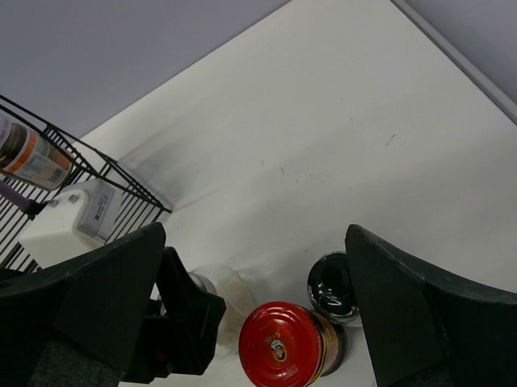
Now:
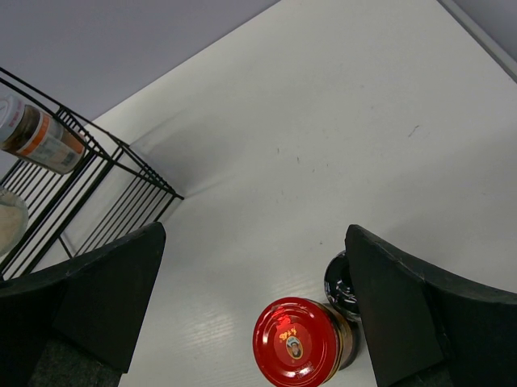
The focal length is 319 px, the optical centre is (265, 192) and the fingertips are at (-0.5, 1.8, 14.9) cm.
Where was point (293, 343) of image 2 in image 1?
[277, 346]
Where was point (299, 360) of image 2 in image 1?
[283, 363]
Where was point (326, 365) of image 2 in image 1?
[309, 368]
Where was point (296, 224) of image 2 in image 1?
[280, 232]
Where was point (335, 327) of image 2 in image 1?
[319, 331]
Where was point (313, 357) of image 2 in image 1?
[296, 360]
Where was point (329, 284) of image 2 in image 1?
[311, 287]
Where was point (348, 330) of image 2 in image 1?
[333, 333]
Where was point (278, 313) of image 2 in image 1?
[263, 317]
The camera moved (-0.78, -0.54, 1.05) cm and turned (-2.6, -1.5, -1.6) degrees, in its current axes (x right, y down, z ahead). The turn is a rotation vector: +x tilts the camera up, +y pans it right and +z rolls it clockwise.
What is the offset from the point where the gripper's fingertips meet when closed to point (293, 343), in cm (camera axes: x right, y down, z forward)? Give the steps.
Match in image 1: (277, 346)
Lens distortion: small
Without the rotation = (277, 346) rotated by (2.6, 1.5, 1.6) degrees = (281, 329)
Parallax in y = 329 - 343 = -14 px
Pixels from centre = 329 - 192 = 137 px
Depth = (focal length * move down - pixels from centre * move ahead) / parallax = (319 * (-0.54) - 137 * 1.05) / (-14) = (-172.26 - 143.85) / (-14) = -316.11 / (-14) = 22.6 cm
Right of the camera = (x - centre x) * depth / focal length = (293 - 265) * 22.6 / 319 = 2.0 cm
Down from the camera = (y - centre y) * depth / focal length = (343 - 192) * 22.6 / 319 = 10.7 cm
From the fingertips = (right, down, depth) - fingertips = (2.0, 10.7, 22.6) - (-0.5, 1.8, 14.9) = (2.5, 8.9, 7.7) cm
Between the fingers? no
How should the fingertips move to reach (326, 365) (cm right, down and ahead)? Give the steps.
Match in image 1: (309, 368)
Lens distortion: small
Without the rotation = (309, 368) rotated by (2.6, 1.5, 1.6) degrees = (312, 351)
Parallax in x = 312 - 326 = -14 px
Pixels from centre = 312 - 265 = 47 px
Depth = (focal length * move right - pixels from centre * move ahead) / parallax = (319 * (-0.78) - 47 * 1.05) / (-14) = (-248.82 - 49.35) / (-14) = -298.17 / (-14) = 21.3 cm
Right of the camera ~ 4.1 cm
Down from the camera ~ 11.7 cm
From the fingertips = (right, down, depth) - fingertips = (4.1, 11.7, 21.3) - (-0.5, 1.8, 14.9) = (4.6, 9.9, 6.4) cm
Between the fingers? no
